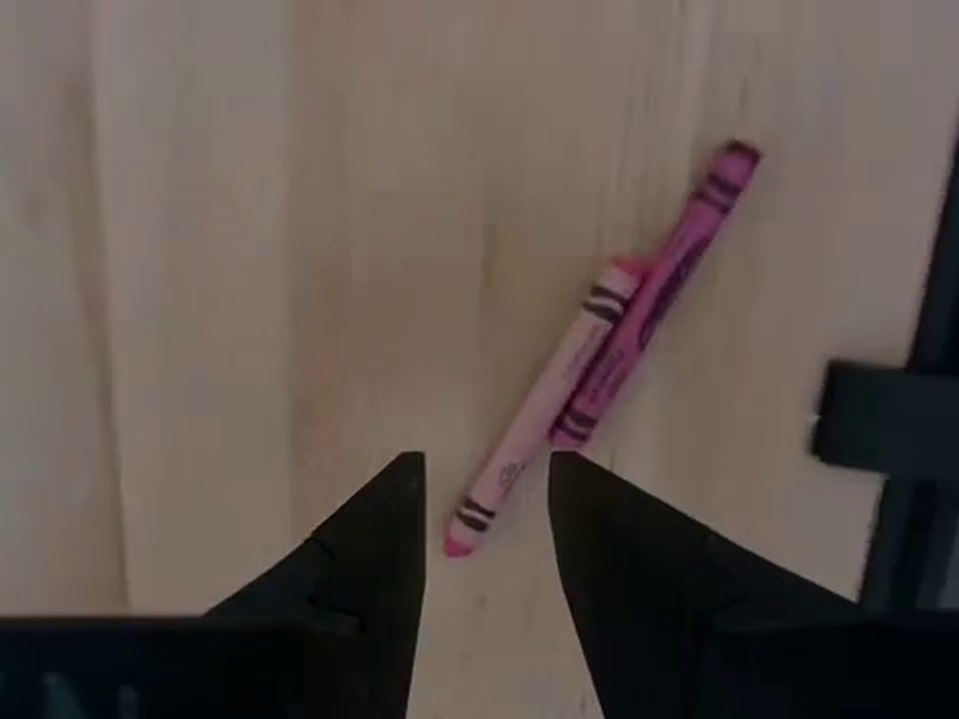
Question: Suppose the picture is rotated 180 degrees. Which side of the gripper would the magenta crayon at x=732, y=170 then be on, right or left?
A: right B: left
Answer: B

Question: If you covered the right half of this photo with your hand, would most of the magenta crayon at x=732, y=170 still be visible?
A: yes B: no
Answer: B

